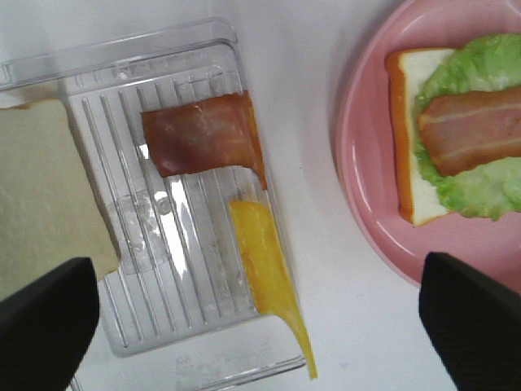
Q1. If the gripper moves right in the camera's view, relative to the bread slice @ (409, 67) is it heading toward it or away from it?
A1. toward it

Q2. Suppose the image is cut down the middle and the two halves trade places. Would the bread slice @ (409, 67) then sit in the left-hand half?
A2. yes

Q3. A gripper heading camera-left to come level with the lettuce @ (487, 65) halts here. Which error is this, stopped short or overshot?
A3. overshot

